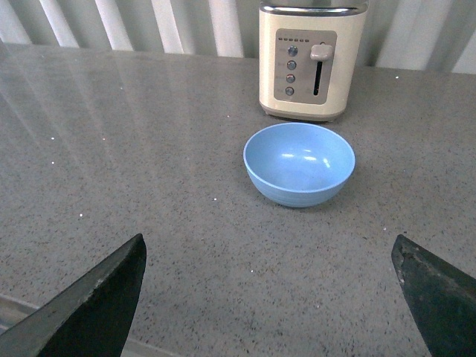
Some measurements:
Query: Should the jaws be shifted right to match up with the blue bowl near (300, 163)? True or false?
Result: true
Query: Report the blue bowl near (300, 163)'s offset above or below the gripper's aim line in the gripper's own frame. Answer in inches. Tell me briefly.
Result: Move 4.6 inches down.
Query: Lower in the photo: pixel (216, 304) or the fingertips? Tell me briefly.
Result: Pixel (216, 304) is lower in the photo.
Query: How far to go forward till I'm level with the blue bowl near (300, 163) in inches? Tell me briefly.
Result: 11.8 inches more.
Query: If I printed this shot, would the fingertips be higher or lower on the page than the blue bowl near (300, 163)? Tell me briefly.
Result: The fingertips are lower in the shot.
